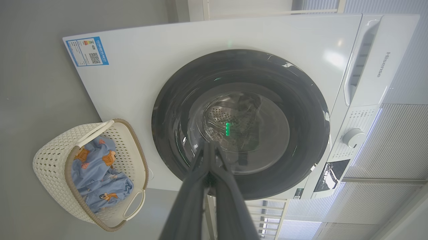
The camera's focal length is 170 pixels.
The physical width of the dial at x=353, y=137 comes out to 5.1 centimetres.
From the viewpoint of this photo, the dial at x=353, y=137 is 41.5 centimetres away.
